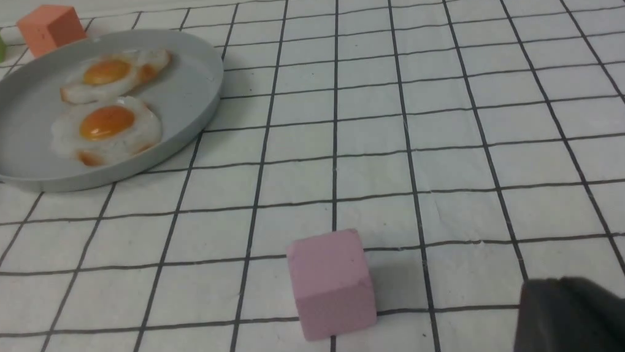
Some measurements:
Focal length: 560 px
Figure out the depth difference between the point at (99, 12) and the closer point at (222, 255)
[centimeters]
26.7 cm
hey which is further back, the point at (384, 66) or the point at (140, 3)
the point at (140, 3)
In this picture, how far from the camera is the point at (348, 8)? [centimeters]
51.1 cm
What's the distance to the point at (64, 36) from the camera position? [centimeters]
50.4 cm
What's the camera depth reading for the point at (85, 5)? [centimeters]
58.2 cm
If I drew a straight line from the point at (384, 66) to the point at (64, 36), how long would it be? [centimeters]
28.6 cm
